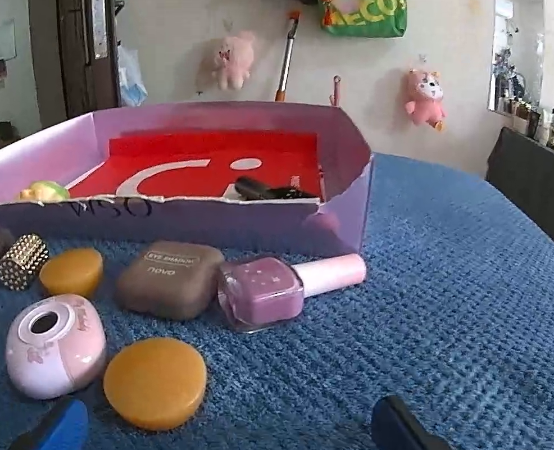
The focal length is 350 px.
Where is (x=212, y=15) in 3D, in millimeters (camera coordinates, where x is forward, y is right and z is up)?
(1181, -214, 854)

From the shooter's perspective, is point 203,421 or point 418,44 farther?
point 418,44

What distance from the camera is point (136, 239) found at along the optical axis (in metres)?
0.21

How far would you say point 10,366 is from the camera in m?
0.10

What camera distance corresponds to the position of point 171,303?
0.483 ft

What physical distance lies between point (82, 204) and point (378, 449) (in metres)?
0.21

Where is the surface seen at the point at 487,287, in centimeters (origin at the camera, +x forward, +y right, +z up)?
(19.5, 14.1, -3.3)

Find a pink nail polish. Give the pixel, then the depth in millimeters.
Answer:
(273, 288), 151 millimeters

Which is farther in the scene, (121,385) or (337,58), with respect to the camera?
(337,58)

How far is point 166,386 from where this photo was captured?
101mm

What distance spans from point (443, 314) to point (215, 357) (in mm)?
123

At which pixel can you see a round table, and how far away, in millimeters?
[481,304], 179 millimeters

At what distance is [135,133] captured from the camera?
1.313 feet

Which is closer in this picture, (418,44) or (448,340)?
(448,340)

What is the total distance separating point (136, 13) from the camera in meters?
1.18

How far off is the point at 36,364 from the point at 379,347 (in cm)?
14.4

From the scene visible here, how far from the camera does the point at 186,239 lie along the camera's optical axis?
0.697ft

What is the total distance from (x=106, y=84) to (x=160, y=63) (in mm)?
646

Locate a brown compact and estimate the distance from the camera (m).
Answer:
(169, 278), 0.154 m

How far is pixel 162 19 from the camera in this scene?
3.916 feet

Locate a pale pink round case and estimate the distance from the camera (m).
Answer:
(57,346), 0.104 m
